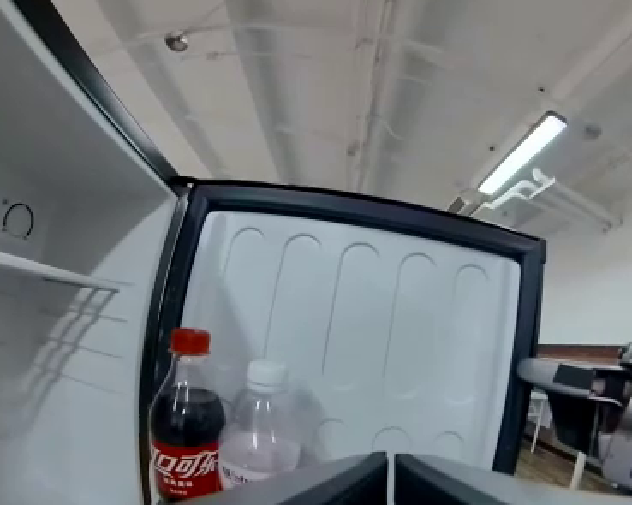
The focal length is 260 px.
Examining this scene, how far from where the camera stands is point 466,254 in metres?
0.236

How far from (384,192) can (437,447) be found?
454.9 centimetres

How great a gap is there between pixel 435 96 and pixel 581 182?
6.338 feet

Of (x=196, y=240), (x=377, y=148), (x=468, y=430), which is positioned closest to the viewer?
(x=468, y=430)

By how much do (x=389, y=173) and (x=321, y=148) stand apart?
109.1 cm

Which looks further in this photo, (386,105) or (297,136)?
(297,136)

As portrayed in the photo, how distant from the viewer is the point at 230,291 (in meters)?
0.233

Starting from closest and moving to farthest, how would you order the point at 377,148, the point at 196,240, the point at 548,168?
the point at 196,240 → the point at 548,168 → the point at 377,148

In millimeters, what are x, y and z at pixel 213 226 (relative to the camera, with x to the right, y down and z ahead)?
(-98, -26, 260)

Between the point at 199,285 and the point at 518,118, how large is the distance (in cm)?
317.0

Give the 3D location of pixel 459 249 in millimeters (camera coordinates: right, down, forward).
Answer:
(143, -9, 239)

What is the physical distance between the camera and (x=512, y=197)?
2.614 meters

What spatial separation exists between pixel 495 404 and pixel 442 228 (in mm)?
190

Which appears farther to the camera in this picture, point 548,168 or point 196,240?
point 548,168

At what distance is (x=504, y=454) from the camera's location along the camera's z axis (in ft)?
0.512

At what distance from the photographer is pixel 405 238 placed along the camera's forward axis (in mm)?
249

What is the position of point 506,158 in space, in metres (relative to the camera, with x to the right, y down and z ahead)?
(1.699, -1.010, 2.069)

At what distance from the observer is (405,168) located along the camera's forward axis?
12.111 feet

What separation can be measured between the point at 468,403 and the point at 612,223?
3614mm

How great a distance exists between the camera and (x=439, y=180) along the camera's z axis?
360.6 cm

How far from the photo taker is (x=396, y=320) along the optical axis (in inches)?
8.91

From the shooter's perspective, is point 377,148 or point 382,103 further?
point 377,148

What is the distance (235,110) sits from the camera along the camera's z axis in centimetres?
376.2
